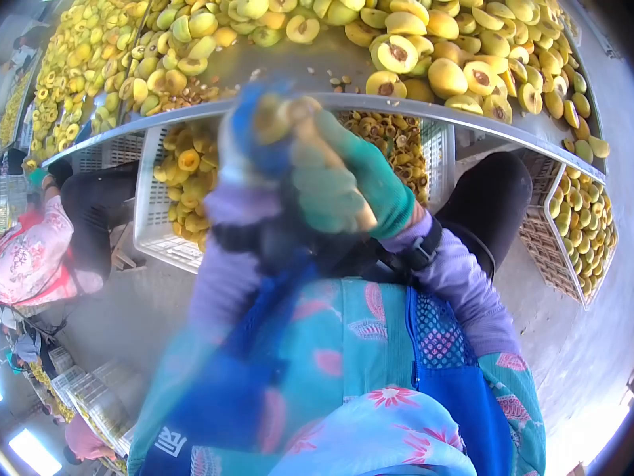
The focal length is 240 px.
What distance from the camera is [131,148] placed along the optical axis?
0.749m

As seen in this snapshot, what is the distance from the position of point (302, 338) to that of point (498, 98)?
1.519 feet

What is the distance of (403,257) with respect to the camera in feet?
0.852

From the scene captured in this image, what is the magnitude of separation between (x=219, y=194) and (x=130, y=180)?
0.659 metres

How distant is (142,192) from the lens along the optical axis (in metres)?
0.593

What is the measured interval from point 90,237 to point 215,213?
2.350ft

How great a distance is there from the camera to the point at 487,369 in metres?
0.161

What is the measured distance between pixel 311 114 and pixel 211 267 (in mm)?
203

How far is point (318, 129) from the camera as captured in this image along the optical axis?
19.3 centimetres

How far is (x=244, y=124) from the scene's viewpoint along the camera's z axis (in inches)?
9.44

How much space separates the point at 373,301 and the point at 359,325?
3.6cm

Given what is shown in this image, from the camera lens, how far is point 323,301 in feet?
0.803

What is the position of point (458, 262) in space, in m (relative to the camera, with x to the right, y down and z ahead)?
(0.160, 0.027, 0.241)

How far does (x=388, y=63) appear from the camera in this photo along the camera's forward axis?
10.84 inches

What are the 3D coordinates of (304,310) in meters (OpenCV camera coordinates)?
(-0.012, 0.072, 0.234)

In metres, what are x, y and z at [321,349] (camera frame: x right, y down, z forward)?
(0.005, 0.099, 0.200)

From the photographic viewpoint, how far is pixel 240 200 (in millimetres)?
247
